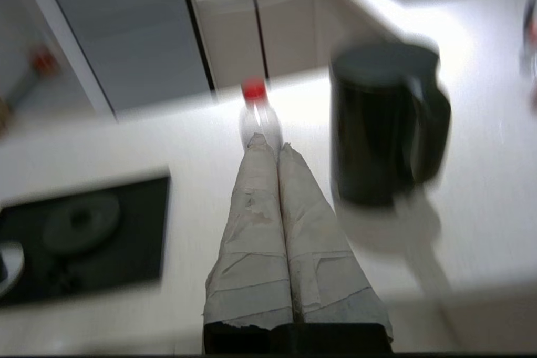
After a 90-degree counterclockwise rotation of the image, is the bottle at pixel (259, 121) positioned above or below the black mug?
below
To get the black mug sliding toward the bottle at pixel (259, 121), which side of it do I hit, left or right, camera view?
right
